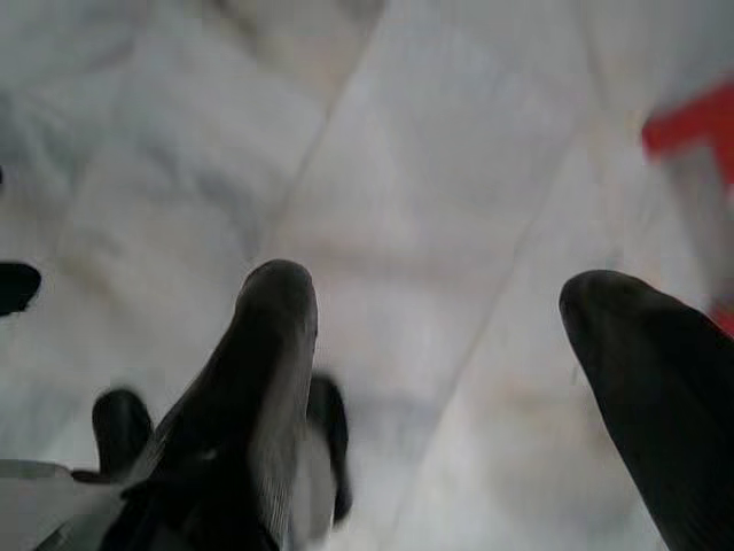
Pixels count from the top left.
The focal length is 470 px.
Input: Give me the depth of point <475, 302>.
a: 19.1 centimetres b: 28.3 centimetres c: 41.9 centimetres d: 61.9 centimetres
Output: d
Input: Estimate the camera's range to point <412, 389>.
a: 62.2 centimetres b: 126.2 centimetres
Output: a
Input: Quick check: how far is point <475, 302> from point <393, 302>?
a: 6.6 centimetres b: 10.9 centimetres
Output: b
